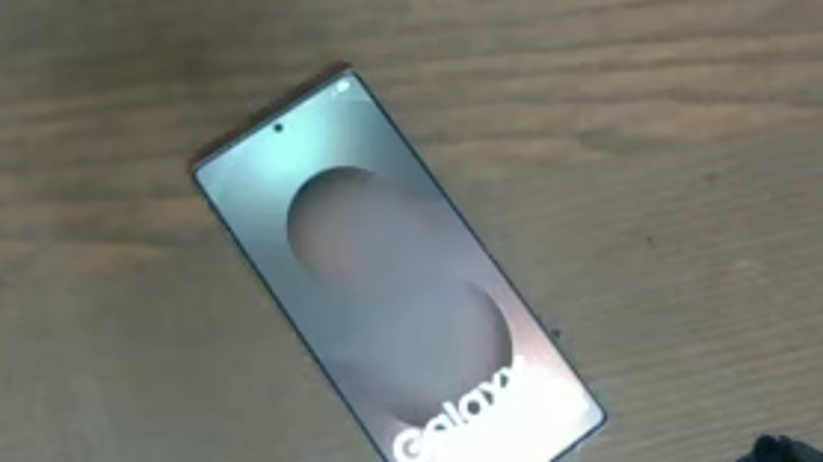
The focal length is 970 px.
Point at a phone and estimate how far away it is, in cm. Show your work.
Location: (463, 392)
Endpoints: (314, 359), (476, 241)
Size in pixels = sqrt((476 - 314)**2 + (359 - 241)**2) = 200 px
True size ~ 7.4 cm
Depth = focal length * true size / size in pixels = 970 * 7.4 / 200 = 35.9 cm
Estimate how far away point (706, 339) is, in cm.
36.3
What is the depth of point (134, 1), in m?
0.392
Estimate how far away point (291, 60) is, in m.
0.388
